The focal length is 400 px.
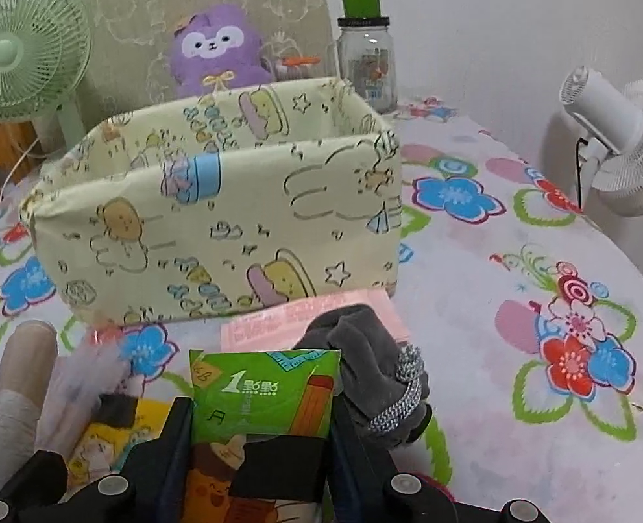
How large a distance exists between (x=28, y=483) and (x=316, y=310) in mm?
154

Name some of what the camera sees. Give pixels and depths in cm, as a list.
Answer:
- floral tablecloth (553, 448): 14.6 cm
- pink packet (294, 322): 20.1 cm
- yellow tissue pack (112, 438): 13.7 cm
- green-and-orange tissue pack (261, 435): 9.7 cm

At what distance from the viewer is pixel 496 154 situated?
408 mm

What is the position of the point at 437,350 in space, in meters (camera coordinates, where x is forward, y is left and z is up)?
(0.198, -0.061, -0.044)

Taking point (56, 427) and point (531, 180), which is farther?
point (531, 180)

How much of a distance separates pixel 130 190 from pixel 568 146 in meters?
0.901

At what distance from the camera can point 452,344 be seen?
0.656 feet

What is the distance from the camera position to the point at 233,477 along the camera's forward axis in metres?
0.089

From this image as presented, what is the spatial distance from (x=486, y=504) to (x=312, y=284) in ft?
0.462

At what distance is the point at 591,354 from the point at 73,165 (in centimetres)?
33.6

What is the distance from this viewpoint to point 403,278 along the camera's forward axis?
245 millimetres

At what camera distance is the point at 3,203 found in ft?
1.500

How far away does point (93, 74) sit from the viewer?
0.557m

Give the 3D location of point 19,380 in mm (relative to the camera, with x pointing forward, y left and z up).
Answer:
(100, 98, -37)

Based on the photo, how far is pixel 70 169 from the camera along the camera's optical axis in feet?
0.710

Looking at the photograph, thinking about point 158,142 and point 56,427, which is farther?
point 158,142

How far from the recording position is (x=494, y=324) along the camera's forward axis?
0.687 ft

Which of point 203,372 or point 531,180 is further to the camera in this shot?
point 531,180
